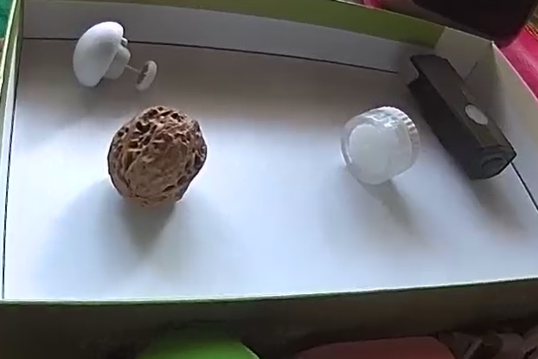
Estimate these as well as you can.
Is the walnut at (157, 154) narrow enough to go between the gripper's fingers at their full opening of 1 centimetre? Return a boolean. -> False
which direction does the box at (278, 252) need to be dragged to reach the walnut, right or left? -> Left.
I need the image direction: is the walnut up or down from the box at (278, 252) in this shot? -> Up.
